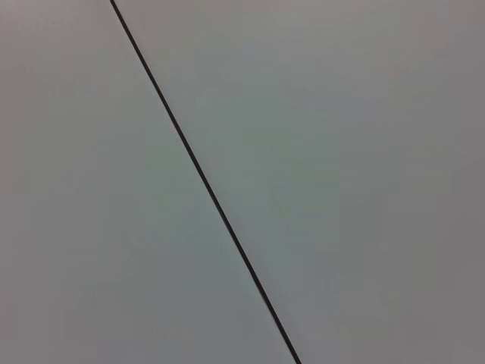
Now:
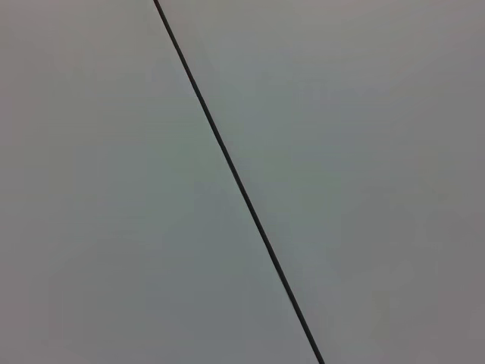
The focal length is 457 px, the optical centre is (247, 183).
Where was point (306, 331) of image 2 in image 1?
[291, 348]
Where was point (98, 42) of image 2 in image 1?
[86, 91]
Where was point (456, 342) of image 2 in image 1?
[428, 350]
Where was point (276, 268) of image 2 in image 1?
[260, 292]
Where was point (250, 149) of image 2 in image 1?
[230, 182]
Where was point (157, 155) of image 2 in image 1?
[145, 193]
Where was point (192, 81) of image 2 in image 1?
[173, 122]
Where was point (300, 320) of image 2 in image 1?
[285, 339]
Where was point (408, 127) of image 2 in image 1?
[373, 153]
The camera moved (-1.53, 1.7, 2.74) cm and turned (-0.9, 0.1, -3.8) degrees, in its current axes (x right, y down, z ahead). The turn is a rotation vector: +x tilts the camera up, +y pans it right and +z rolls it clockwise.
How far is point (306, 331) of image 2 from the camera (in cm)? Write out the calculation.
Match in image 1: (291, 348)
Lens distortion: small
Corrected for the turn = (291, 348) rotated by (0.9, -0.1, 3.8) degrees = (279, 342)
Parallax in x = 279 - 306 = -27 px
Pixels from centre = 279 - 247 = 32 px
Depth = (focal length * move right - pixels from centre * move ahead) / parallax = (457 * (-1.53) - 32 * 2.74) / (-27) = (-699.21 - 87.68) / (-27) = -786.89 / (-27) = 29.1 cm
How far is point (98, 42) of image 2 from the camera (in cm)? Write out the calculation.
Match in image 1: (86, 91)
Lens distortion: small
Corrected for the turn = (86, 91) rotated by (0.9, -0.1, 3.8) degrees = (91, 73)
Parallax in y = 73 - 42 = 31 px
Pixels from centre = 73 - 183 = -110 px
Depth = (focal length * move down - pixels from centre * move ahead) / parallax = (457 * 1.7 - (-110) * 2.74) / 31 = (776.9 - (-301.4)) / 31 = 1078.3 / 31 = 34.8 cm
